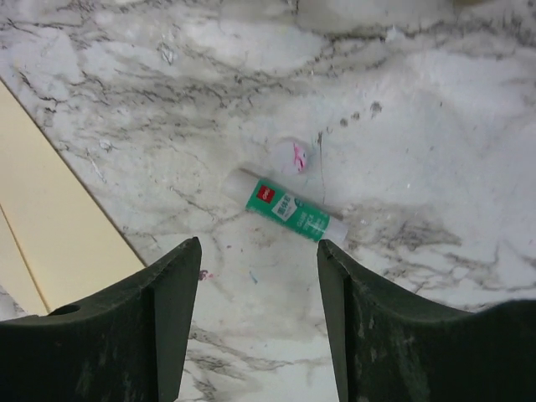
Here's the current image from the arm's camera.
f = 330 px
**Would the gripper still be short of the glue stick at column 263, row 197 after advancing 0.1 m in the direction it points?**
No

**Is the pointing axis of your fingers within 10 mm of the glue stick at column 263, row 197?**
No

